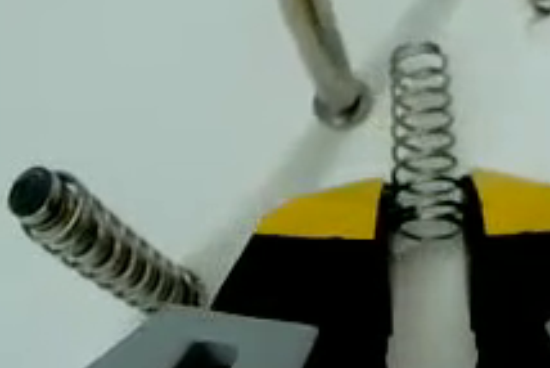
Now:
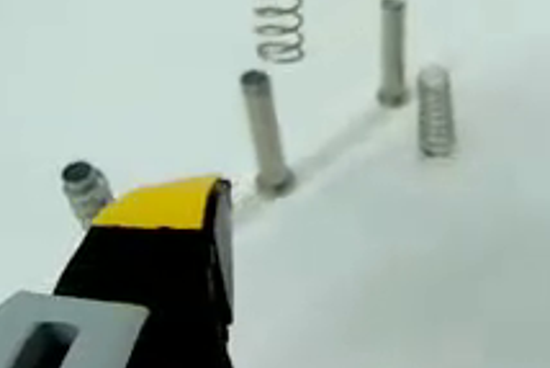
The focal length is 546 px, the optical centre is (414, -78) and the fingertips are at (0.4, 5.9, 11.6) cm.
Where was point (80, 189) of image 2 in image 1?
[39, 220]
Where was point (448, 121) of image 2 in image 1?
out of view
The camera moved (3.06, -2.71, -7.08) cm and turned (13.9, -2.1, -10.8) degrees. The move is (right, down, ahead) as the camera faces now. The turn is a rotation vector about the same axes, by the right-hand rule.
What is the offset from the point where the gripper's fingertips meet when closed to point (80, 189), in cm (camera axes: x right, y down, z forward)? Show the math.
Same point in image 1: (39, 220)
Lens distortion: noticeable, but triangulation still works here
Corrected for the turn = (39, 220) rotated by (-13.9, 2.1, 10.8) degrees = (-59, 317)
Disparity in x = -59 − 80 = -139 px
Pixels from centre = -59 − 414 = -473 px
Depth = (focal length × move right − pixels from centre × move ahead) / disparity = (546 × 3.06 − (-473) × (-7.08)) / (-139) = (1670.76 − 3348.84) / (-139) = -1678.08 / (-139) = 12.1 cm
Right of the camera ≈ -9.5 cm
Down from the camera ≈ 7.6 cm
Offset = (right, down, depth) − fingertips = (-9.5, 7.6, 12.1) − (0.4, 5.9, 11.6) = (-9.9, 1.7, 0.5) cm
Would the fingertips close on that exact spot? no
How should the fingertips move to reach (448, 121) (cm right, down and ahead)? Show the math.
Same point in image 1: out of view, so can't triangulate
Estimated depth ≈ 24.0 cm
Right of the camera ≈ 1.6 cm
Down from the camera ≈ 9.2 cm
Offset = (right, down, depth) − fingertips = (1.6, 9.2, 24.0) − (0.4, 5.9, 11.6) = (1.2, 3.3, 12.4) cm
Would the fingertips close on that exact spot? no
